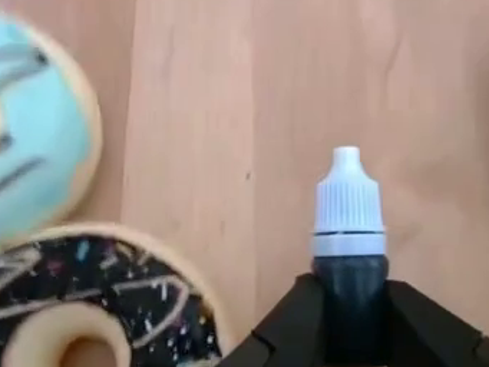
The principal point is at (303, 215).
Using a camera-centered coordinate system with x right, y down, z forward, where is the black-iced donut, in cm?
(-5.7, 1.3, 12.4)
